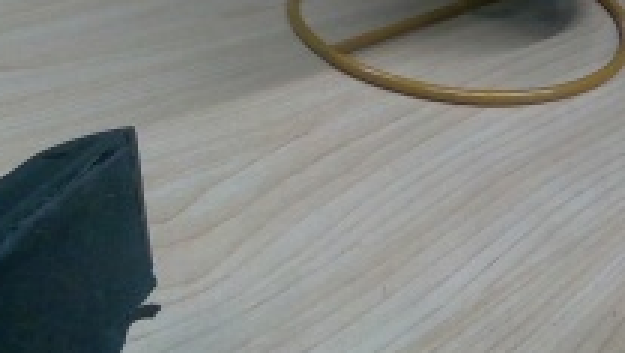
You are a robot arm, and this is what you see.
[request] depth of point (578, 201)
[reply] 0.197m.
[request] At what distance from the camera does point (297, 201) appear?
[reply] 0.200m.
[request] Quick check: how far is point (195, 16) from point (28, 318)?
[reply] 0.241m.
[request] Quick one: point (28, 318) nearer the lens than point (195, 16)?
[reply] Yes.
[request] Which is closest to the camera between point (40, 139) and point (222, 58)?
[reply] Point (40, 139).
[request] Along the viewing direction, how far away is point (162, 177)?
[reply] 0.210m.
